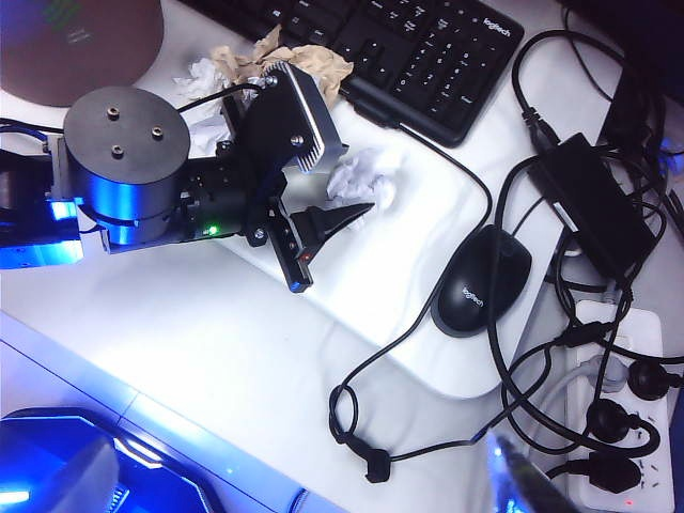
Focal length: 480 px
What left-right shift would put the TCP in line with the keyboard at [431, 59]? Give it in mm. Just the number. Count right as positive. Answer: +80
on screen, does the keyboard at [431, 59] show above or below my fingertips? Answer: above
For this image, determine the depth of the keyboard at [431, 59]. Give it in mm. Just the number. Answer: 472
